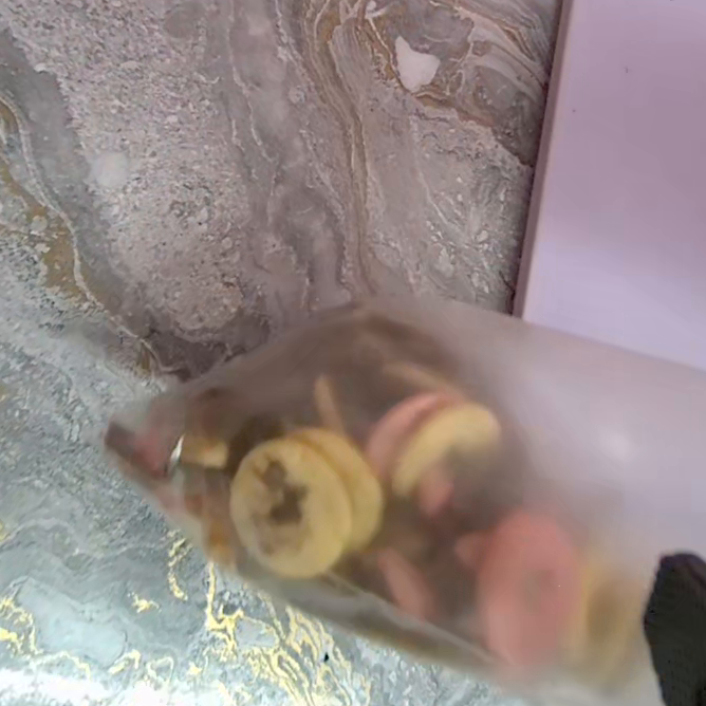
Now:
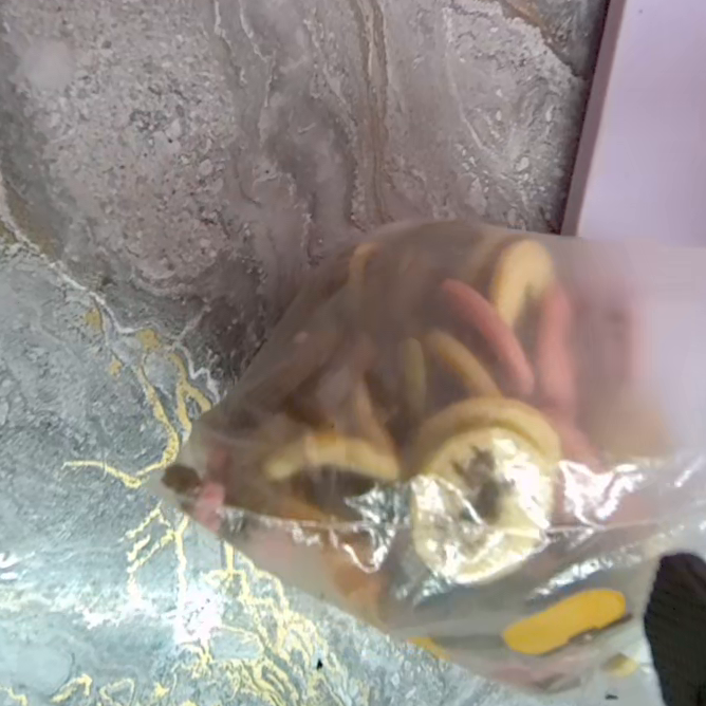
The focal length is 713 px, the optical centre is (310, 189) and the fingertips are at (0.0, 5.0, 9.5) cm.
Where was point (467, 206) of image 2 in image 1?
[437, 271]
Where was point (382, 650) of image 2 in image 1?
[379, 650]
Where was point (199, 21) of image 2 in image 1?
[220, 134]
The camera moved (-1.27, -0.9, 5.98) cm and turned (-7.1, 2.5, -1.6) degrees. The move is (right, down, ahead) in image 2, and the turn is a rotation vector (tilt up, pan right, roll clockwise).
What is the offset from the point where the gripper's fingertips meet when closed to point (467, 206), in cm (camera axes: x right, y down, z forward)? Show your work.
Same point in image 1: (437, 271)
Lens distortion: small
Corrected for the turn = (437, 271) rotated by (7.1, -2.5, 1.6) degrees = (403, 185)
Disparity in x = 403 - 467 = -64 px
Pixels from centre = 403 - 310 = 93 px
Depth = (focal length * move right - pixels from centre * move ahead) / disparity = (713 * (-1.27) - 93 * 5.98) / (-64) = (-905.51 - 556.14) / (-64) = -1461.65 / (-64) = 22.8 cm
Right of the camera = (x - centre x) * depth / focal length = (467 - 310) * 22.8 / 713 = 5.0 cm
Down from the camera = (y - centre y) * depth / focal length = (206 - 189) * 22.8 / 713 = 0.5 cm
From the fingertips = (right, down, depth) - fingertips = (5.0, 0.5, 22.8) - (0.0, 5.0, 9.5) = (5.0, -4.5, 13.3) cm
Between the fingers? no
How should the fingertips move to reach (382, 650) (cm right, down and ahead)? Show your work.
Same point in image 1: (379, 650)
Lens distortion: small
Corrected for the turn = (379, 650) rotated by (7.1, -2.5, 1.6) degrees = (333, 534)
Disparity in y = 534 - 650 = -116 px
Pixels from centre = 534 - 189 = 345 px
Depth = (focal length * move down - pixels from centre * move ahead) / disparity = (713 * (-0.9) - 345 * 5.98) / (-116) = (-641.7 - 2063.1) / (-116) = -2704.8 / (-116) = 23.3 cm
Right of the camera: about 2.3 cm
Down from the camera: about 14.1 cm
From the fingertips = (right, down, depth) - fingertips = (2.3, 14.1, 23.3) - (0.0, 5.0, 9.5) = (2.3, 9.1, 13.8) cm
Between the fingers? no
